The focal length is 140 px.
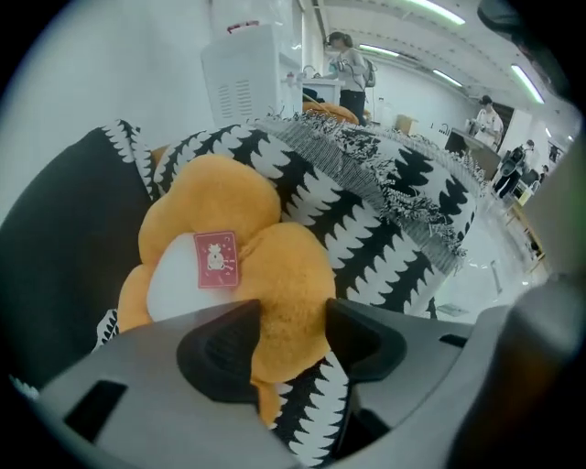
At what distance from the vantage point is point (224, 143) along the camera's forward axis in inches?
5.72

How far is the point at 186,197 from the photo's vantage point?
0.386 feet

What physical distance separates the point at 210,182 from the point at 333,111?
3.703 ft

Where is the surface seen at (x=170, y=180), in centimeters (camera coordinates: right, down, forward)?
(-19.9, -8.4, 18.0)

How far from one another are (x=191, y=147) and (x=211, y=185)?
120 mm

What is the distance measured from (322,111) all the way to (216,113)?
2.344 ft

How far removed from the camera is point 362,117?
1315 mm

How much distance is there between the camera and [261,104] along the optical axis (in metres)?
0.349

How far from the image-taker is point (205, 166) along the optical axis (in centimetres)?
11.2

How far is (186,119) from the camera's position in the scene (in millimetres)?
319

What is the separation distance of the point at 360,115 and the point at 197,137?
6.460ft

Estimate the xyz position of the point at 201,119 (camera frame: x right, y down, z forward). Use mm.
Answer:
(-329, -415, 378)

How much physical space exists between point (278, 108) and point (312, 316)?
531mm

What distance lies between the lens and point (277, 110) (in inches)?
14.11

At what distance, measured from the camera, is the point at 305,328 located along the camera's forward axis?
0.085 metres

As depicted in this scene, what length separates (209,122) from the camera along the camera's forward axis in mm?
413

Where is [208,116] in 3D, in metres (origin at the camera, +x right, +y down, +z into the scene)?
(-0.319, -0.444, 0.398)
